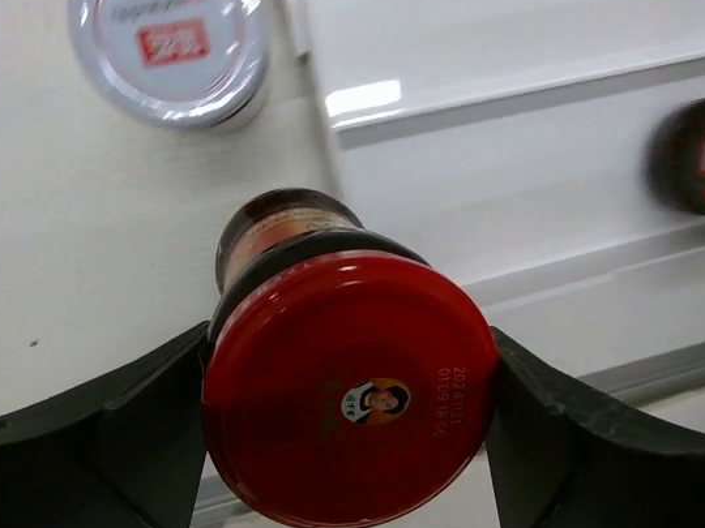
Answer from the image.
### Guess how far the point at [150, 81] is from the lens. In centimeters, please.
The depth is 16.6 cm.

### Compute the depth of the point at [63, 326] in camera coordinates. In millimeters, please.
271 mm, roughly.

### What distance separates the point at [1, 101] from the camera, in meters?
0.244 m or so.

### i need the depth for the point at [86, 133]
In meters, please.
I'd estimate 0.253 m.

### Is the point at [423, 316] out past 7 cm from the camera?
yes

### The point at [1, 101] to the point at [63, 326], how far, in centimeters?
Close to 11.3 cm.

